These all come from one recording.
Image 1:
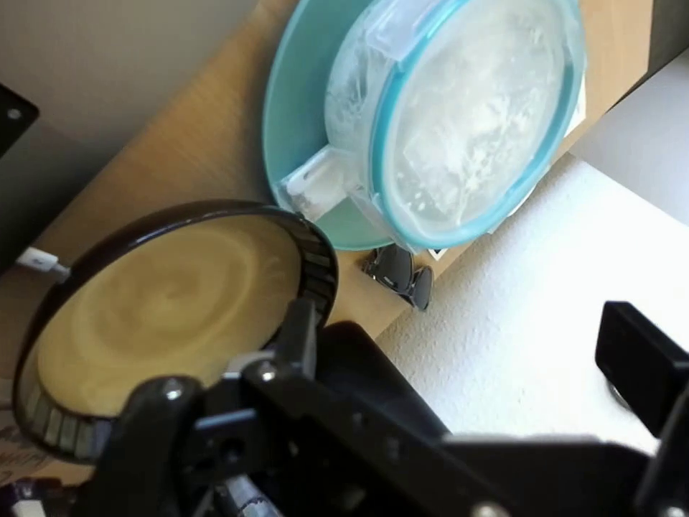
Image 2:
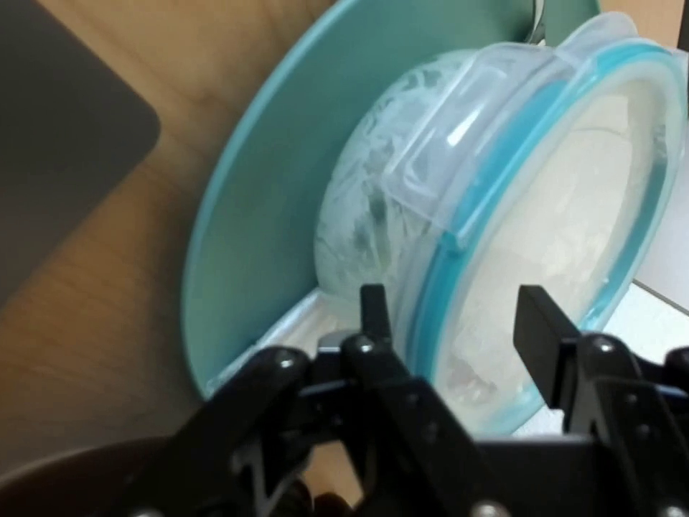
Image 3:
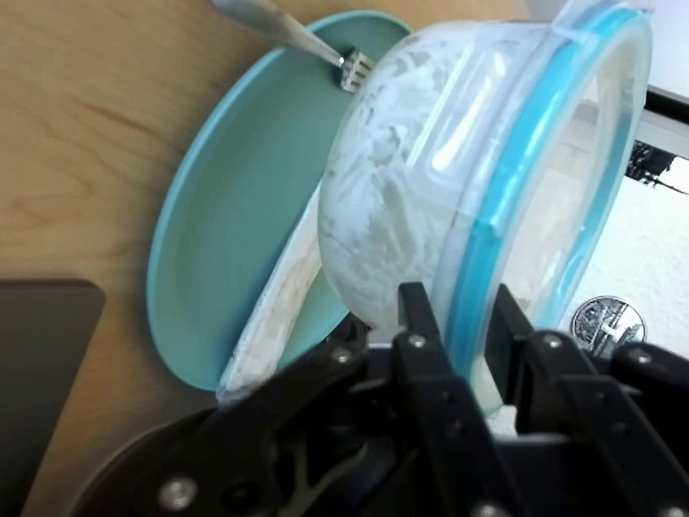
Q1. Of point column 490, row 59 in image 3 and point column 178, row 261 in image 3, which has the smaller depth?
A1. Point column 490, row 59 in image 3.

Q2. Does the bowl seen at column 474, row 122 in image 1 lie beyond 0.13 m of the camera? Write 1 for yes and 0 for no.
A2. 1

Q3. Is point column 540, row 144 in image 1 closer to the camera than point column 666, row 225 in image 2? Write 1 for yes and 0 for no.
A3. 1

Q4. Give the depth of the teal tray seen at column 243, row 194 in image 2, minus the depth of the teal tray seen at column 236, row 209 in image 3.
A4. -0.122 m.

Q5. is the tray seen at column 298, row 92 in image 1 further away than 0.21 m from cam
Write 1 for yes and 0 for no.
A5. 1

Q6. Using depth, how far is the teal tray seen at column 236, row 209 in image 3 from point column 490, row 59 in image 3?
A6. 0.183 m.

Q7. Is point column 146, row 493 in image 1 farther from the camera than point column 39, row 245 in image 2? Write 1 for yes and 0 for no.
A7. 0

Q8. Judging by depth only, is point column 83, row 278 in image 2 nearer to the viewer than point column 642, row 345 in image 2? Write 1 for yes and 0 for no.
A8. 1

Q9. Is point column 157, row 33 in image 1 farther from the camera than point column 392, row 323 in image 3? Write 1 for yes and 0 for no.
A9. 1

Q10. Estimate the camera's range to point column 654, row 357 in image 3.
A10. 0.116 m.

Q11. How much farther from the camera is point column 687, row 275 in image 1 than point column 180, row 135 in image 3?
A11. 0.324 m.

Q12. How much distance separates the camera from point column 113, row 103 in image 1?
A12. 0.251 m.

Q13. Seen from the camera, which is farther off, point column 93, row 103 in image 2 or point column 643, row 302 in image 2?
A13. Point column 643, row 302 in image 2.

